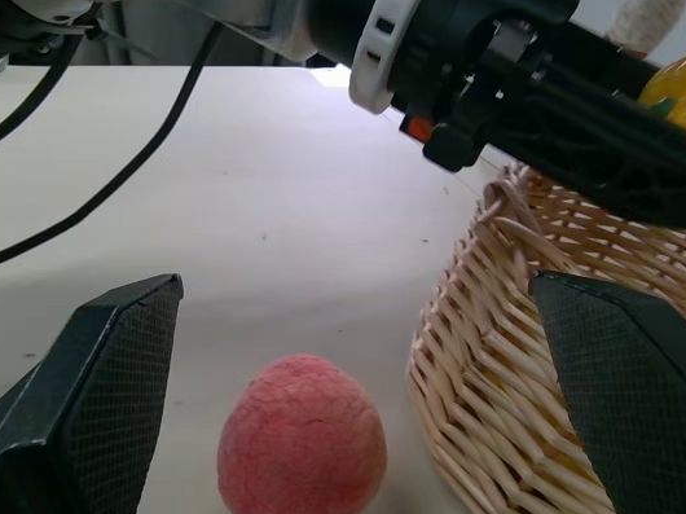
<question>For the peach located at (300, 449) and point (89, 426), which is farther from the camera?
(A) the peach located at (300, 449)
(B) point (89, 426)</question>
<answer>(A) the peach located at (300, 449)</answer>
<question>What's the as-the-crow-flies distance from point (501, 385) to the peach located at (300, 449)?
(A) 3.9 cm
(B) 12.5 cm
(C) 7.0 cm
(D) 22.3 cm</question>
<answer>(C) 7.0 cm</answer>
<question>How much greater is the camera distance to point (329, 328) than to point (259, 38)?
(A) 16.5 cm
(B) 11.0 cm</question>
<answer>(B) 11.0 cm</answer>
